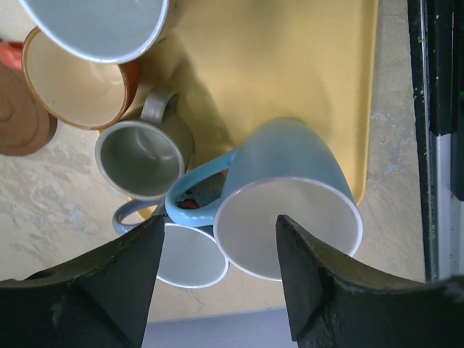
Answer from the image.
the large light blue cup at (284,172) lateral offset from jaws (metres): 0.033 right
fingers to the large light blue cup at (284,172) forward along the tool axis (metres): 0.015
